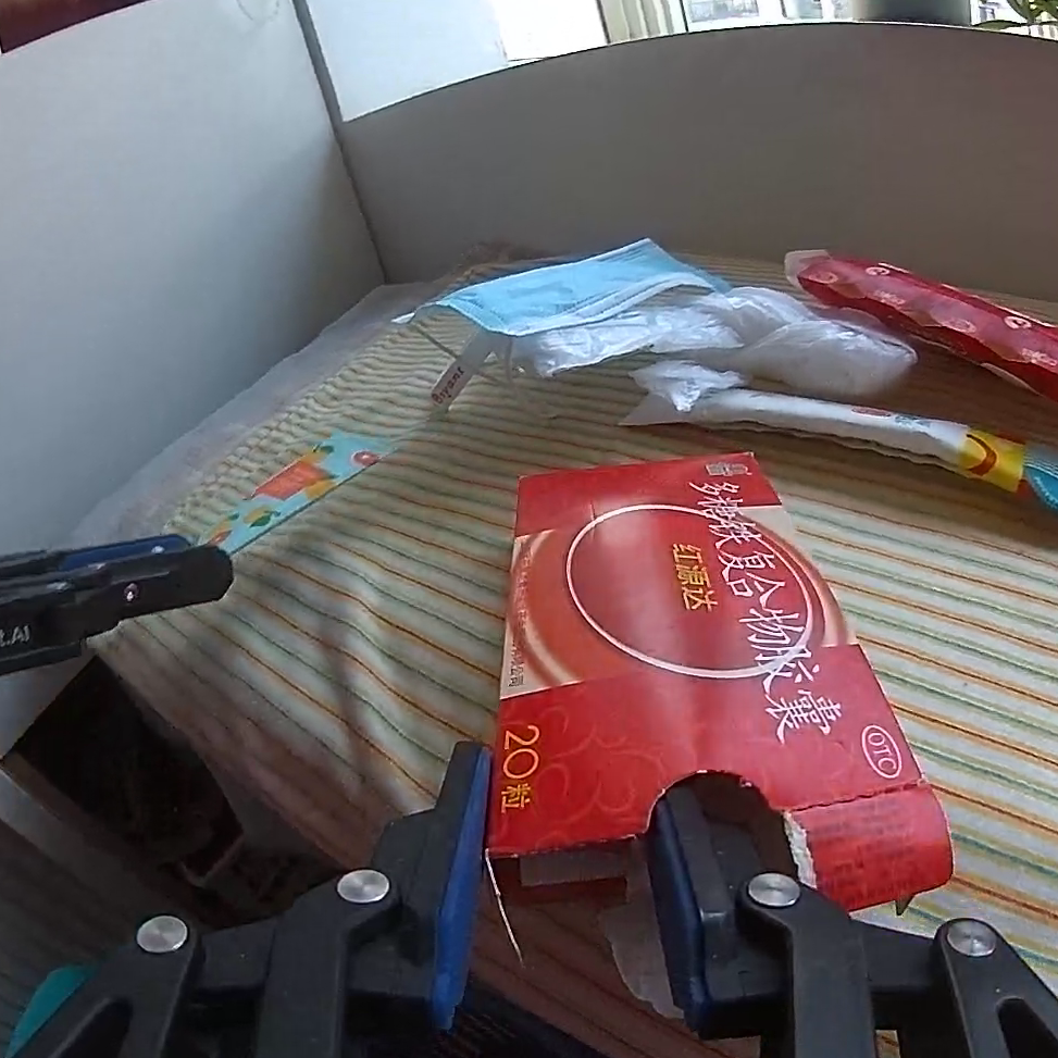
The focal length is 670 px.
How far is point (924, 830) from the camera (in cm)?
9.3
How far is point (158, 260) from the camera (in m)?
0.452
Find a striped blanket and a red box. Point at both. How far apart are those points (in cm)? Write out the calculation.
Striped blanket: pixel (1055, 716), depth ≈ 12.9 cm
Red box: pixel (674, 637), depth ≈ 13.4 cm
Difference in the image plane ≈ 10.1 cm
Depth difference = 13.4 - 12.9 = 0.5 cm
Straight-line distance = √(difference in the image plane² + depth difference²) = √(10.1² + 0.5²) = 10.1 cm
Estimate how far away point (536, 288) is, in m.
0.247
